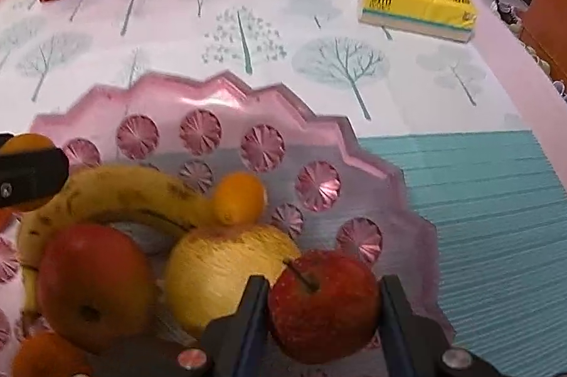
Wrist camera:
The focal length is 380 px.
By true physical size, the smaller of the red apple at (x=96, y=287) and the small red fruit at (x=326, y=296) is the small red fruit.
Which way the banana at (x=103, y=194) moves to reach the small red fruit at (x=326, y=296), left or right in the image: right.
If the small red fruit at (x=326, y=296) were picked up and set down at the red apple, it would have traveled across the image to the left.
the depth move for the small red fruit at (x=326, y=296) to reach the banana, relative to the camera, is farther
